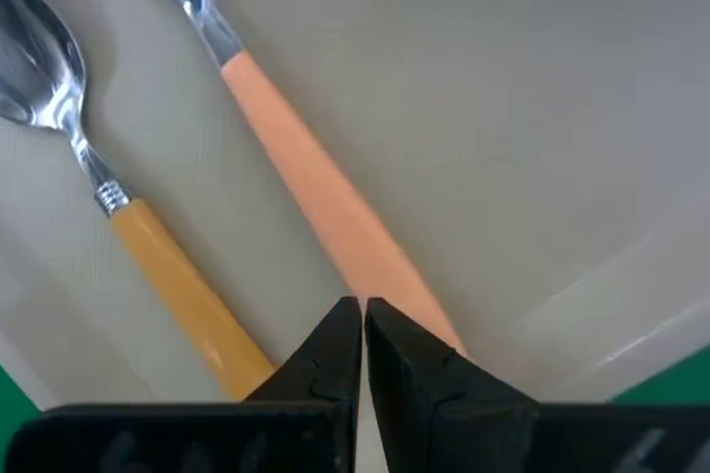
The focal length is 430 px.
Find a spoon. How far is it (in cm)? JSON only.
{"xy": [97, 172], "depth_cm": 14.9}
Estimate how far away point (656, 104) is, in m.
0.12
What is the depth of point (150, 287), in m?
0.16
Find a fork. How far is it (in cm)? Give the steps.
Position in the image: (320, 197)
Edges: (294, 195), (336, 164)
Span in the image = sqrt((336 - 294)^2 + (195 - 164)^2) = 52 px
Actual span: about 1.6 cm
Distance = focal length * actual span / span in the image = 430 * 1.6 / 52 = 13.2 cm
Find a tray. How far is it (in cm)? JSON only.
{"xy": [583, 158], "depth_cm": 12.6}
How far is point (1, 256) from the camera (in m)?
0.16
